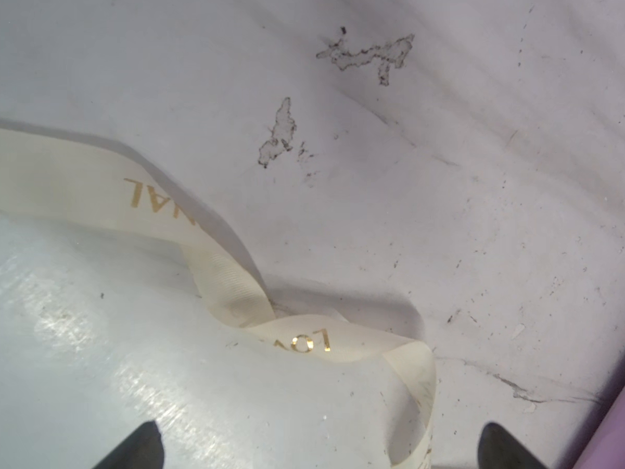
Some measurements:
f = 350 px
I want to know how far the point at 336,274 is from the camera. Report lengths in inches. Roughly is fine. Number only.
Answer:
7
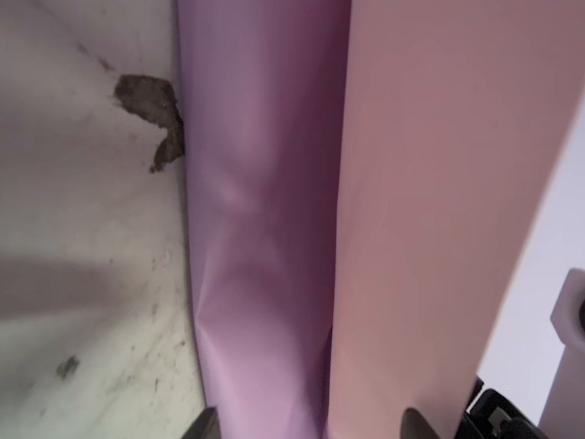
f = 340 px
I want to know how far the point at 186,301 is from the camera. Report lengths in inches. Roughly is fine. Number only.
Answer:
5
